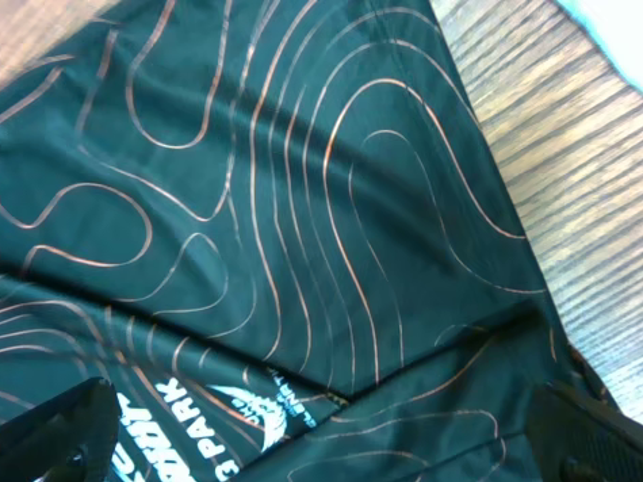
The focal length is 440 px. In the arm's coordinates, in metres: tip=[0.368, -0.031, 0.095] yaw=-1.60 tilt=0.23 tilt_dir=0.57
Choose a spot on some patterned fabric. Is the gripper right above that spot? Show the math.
Patterned fabric: pixel (207, 225)
Spot straight below the gripper: (353, 268)
Offset right in the picture: about -0.067 m
Offset up in the picture: about 0.017 m
Picture right, in the arm's axes = (cos(yaw), sin(yaw)) = (cos(-1.60), sin(-1.60)) = (-0.029, -1.000)
Picture up, in the arm's axes = (-sin(yaw), cos(yaw)) = (1.000, -0.029)
Move = offset right * picture right + offset up * picture up = -0.067 * (-0.029, -1.000) + 0.017 * (1.000, -0.029) = (0.019, 0.067) m
Target = tip + move = (0.368, -0.031) + (0.019, 0.067) = (0.387, 0.036) m
Distance to move = sqrt(0.019^2 + 0.067^2) = 0.070 m
Lined up (within 0.02 m)? 0.070 >= 0.02, so no
